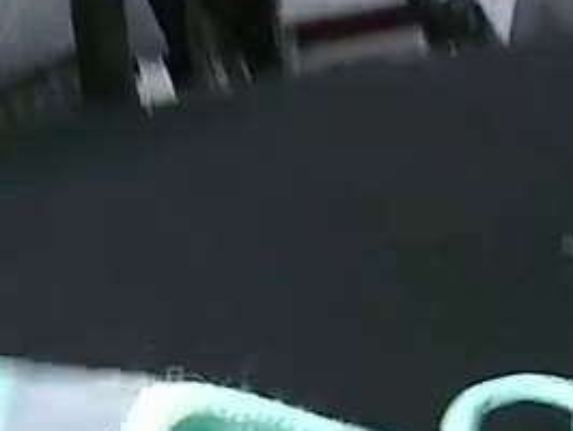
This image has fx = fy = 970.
| the spot at <397, 214> depth from viewpoint (centimeters) | 50.4 |
| depth to the spot at <350, 246> (centimeters) | 48.7 |
| the spot at <175, 231> observed depth (centimeters) | 52.0 |
| the spot at <182, 203> z-depth (centimeters) | 54.0 |
